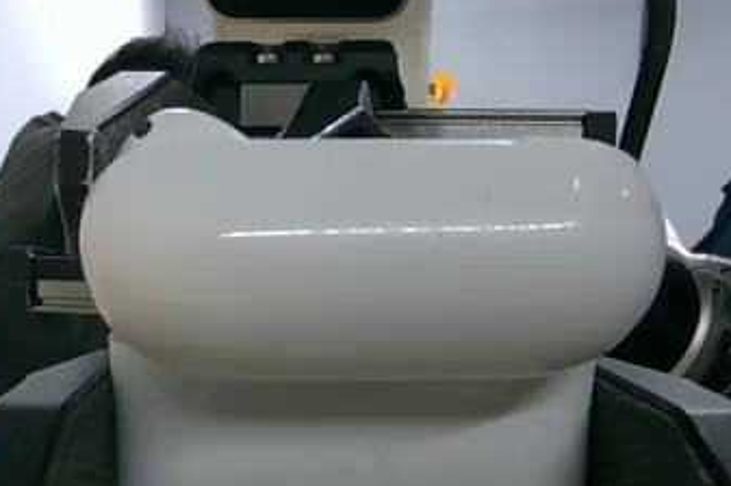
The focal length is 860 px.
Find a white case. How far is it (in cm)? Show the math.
Position in the image: (363, 376)
Opposite edges: (109, 351), (590, 386)
Apparent size = sqrt((590 - 109)**2 + (386 - 351)**2) = 482 px
Real size ~ 4.9 cm
Depth = focal length * real size / apparent size = 860 * 4.9 / 482 = 8.7 cm
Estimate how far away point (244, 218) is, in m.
0.07
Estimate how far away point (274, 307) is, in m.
0.07
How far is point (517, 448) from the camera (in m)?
0.08
